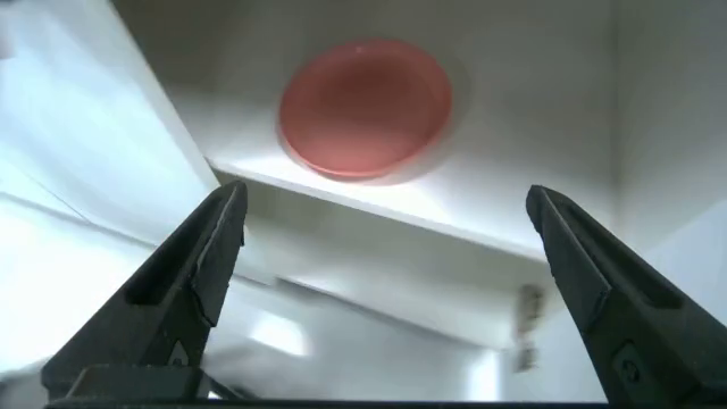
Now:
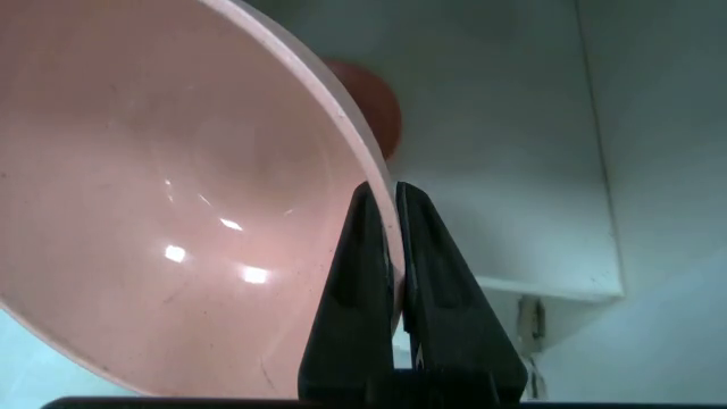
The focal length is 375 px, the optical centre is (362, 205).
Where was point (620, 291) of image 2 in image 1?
hidden
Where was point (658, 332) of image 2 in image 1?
hidden
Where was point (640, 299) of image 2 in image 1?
hidden
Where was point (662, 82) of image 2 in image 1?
[672, 104]
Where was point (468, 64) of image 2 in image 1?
[514, 73]
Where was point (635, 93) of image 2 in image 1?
[650, 112]
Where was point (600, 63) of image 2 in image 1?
[626, 87]
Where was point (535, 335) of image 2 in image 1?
[531, 315]
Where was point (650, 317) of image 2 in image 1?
hidden
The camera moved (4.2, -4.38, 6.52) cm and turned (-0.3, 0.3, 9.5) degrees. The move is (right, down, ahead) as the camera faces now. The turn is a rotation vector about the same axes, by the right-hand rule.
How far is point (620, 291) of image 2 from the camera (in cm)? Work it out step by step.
Match in image 1: hidden, so can't triangulate
Estimated depth ~ 23.8 cm
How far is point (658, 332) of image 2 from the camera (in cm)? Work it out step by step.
Match in image 1: hidden, so can't triangulate
Estimated depth ~ 20.0 cm
